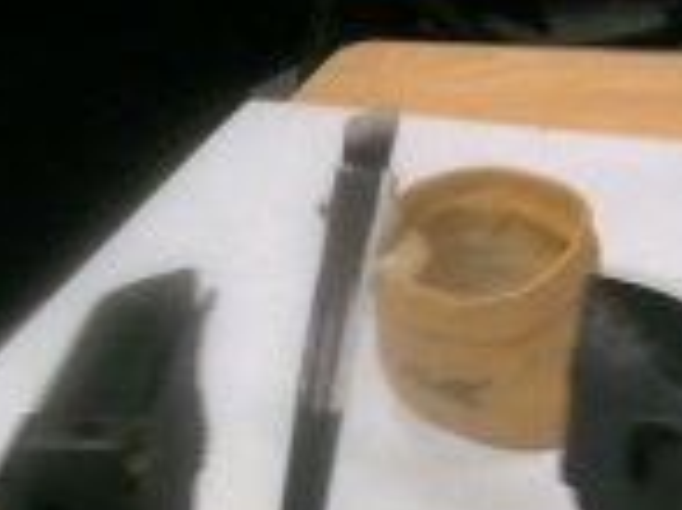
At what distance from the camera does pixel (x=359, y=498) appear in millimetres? 367 millimeters
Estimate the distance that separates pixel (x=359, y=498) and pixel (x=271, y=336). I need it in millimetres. 108 millimeters
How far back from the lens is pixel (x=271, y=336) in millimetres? 453 millimeters
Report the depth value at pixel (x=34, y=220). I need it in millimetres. 1386 millimeters
